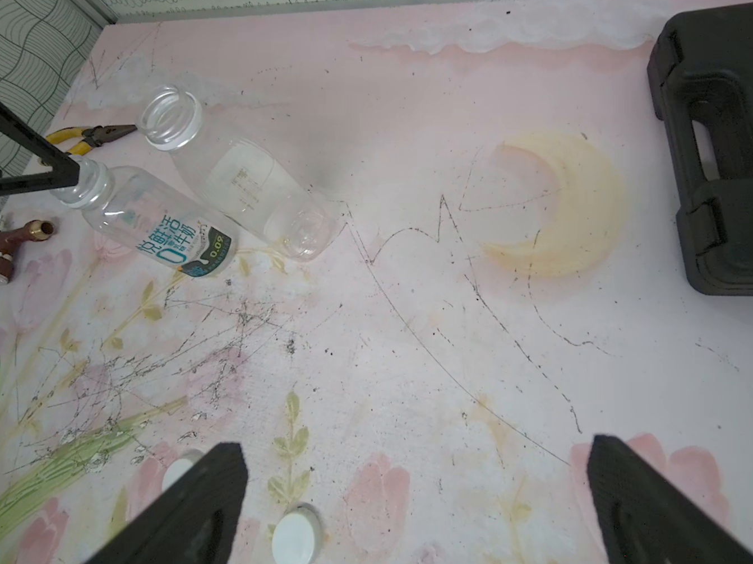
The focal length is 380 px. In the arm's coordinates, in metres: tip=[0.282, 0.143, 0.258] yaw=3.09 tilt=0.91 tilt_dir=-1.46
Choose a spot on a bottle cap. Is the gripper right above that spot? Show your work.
Bottle cap: at (293, 544)
Going straight down, the gripper lands at: (474, 440)
Gap right in the image ≈ -0.151 m
Gap up in the image ≈ -0.073 m
Image right, in the arm's axes = (cos(yaw), sin(yaw)) = (cos(3.09), sin(3.09)) = (-0.999, 0.052)
Image up, in the arm's axes = (-sin(yaw), cos(yaw)) = (-0.052, -0.999)
Move = gap right × image right + gap up × image up = -0.151 × (-0.999, 0.052) + (-0.073) × (-0.052, -0.999) = (0.155, 0.065) m
New position = tip + move = (0.282, 0.143) + (0.155, 0.065) = (0.437, 0.208) m
Length of the move = √(0.155² + 0.065²) = 0.168 m
Lined up (within 0.02 m)? 0.168 ≥ 0.02, so no
